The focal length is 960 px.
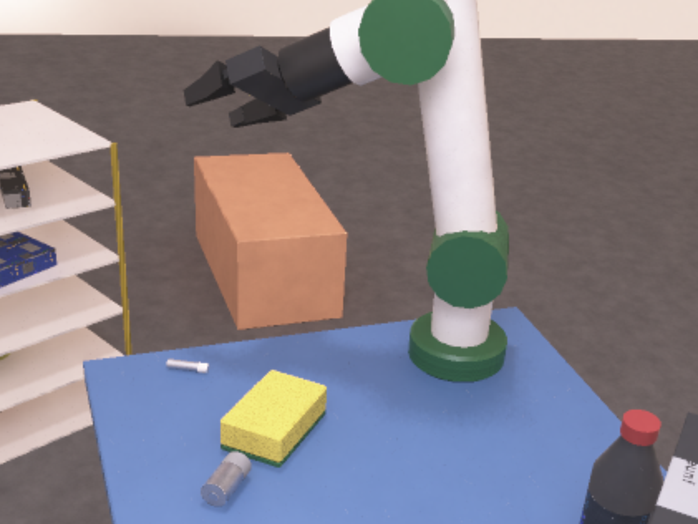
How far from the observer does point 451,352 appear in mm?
1066

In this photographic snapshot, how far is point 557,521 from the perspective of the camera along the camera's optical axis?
87.4cm

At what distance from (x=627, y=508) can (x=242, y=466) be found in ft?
1.183

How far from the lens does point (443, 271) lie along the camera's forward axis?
1022 millimetres

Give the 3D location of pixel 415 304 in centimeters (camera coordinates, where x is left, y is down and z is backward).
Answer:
(-19.8, 12.7, -288.2)

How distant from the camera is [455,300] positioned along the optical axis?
3.397ft

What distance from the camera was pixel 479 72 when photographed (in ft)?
3.137

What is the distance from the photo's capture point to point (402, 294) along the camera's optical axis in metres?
2.932

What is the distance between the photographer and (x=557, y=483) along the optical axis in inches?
36.37

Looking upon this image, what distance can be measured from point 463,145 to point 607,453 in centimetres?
36.8

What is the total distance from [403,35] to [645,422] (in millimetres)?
415

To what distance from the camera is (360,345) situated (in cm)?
113.5

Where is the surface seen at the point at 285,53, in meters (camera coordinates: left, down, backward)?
(0.060, -0.202, -0.967)

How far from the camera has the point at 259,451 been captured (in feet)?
3.057

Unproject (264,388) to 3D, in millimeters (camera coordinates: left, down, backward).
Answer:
(85, 129, -985)
